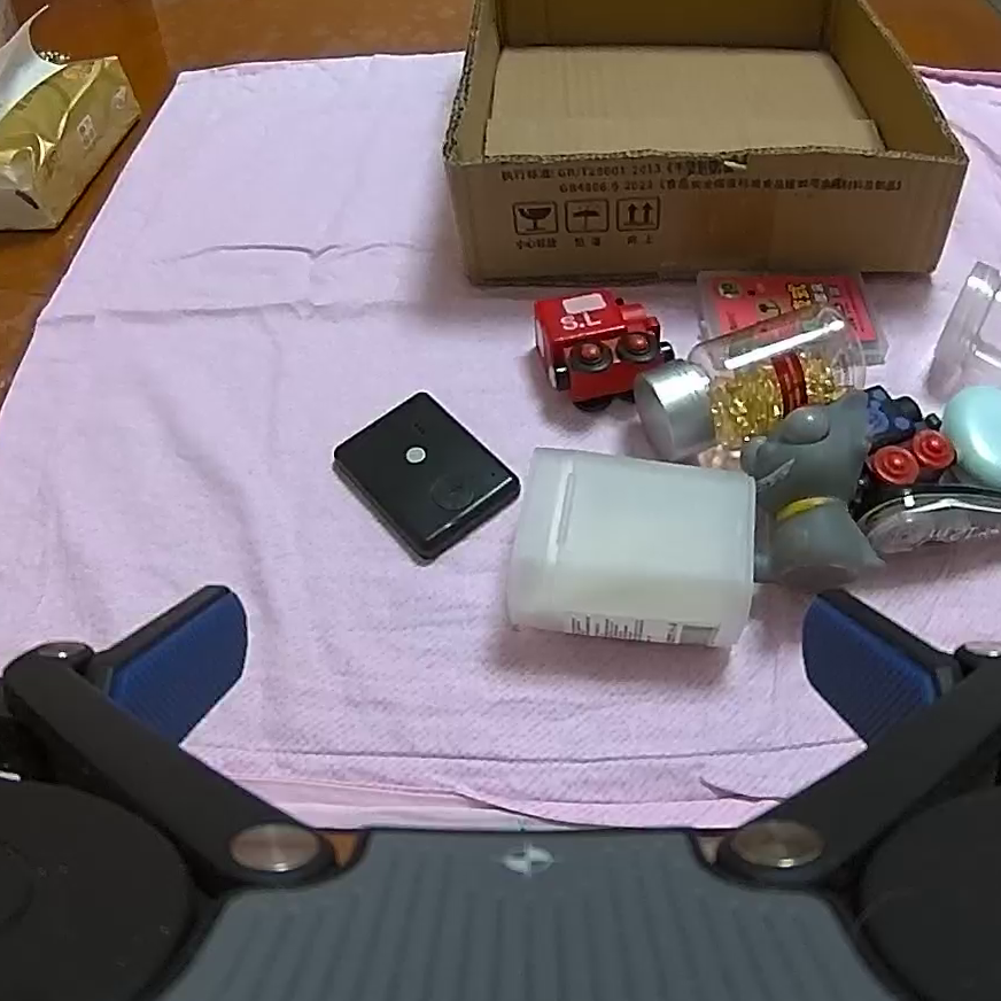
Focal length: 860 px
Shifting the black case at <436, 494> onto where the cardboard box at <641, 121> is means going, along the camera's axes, 105mm right, 205mm up and 160mm forward.
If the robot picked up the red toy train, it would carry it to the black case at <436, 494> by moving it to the left in the frame.
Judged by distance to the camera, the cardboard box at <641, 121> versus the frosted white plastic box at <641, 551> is farther.
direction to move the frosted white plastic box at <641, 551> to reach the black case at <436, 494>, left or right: left
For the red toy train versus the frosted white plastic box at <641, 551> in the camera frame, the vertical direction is up.
